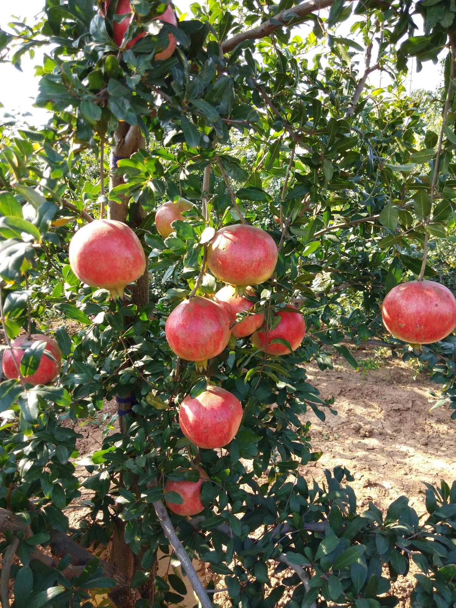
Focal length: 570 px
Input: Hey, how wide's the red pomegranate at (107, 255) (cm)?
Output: About 8.9 centimeters.
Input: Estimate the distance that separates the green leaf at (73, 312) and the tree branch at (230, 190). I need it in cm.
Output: About 28.2 centimeters.
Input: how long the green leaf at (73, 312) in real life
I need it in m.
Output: Somewhere around 0.055 meters.
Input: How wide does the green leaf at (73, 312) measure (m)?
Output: About 0.017 meters across.
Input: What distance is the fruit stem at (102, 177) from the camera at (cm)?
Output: The fruit stem at (102, 177) sits about 63.6 centimeters away.
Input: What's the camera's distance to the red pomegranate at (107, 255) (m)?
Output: Somewhere near 0.658 meters.
